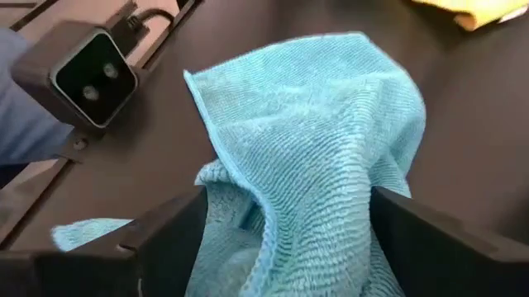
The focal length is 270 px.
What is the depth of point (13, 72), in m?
0.128
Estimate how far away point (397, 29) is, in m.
0.220
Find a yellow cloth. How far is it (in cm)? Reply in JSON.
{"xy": [482, 11], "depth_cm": 20.7}
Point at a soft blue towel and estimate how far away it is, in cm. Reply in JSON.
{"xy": [302, 186], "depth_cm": 9.0}
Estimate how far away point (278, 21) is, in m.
0.225
